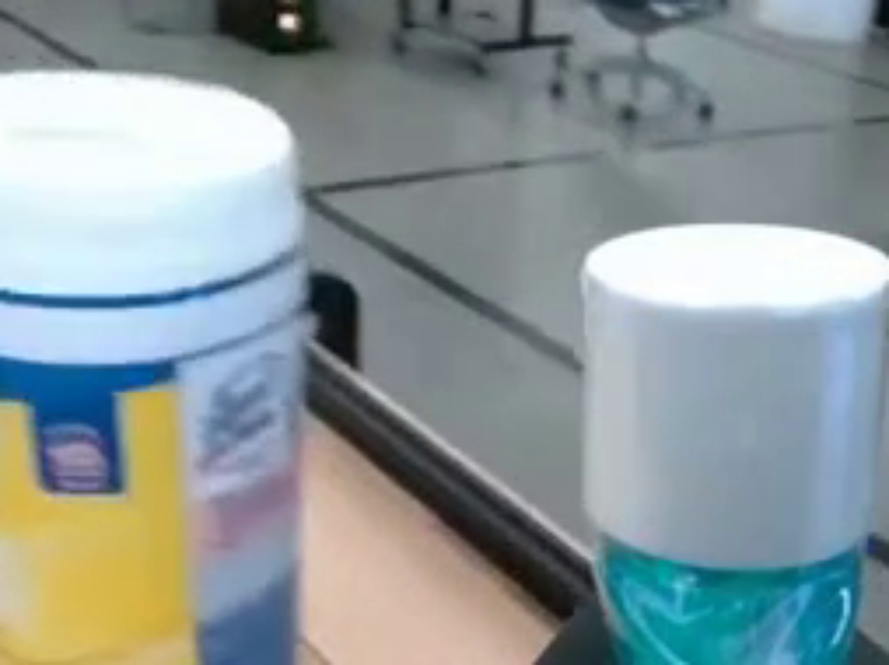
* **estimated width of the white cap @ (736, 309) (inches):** 0.8
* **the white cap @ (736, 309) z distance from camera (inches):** 3.0
